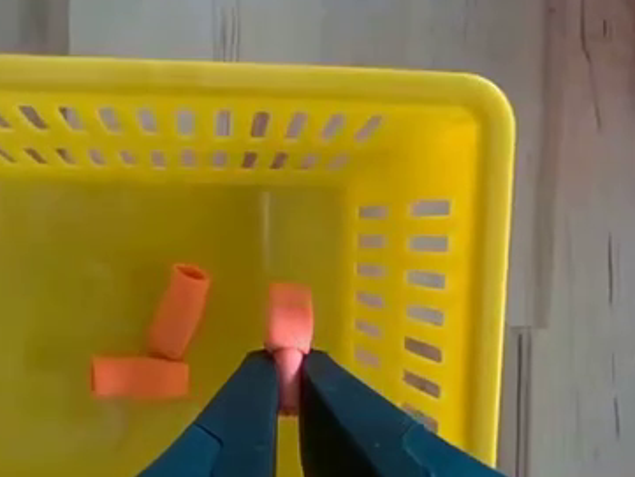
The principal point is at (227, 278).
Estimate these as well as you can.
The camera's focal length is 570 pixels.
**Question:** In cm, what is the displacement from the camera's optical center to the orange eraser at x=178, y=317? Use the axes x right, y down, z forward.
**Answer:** -1.5, 1.0, 14.3

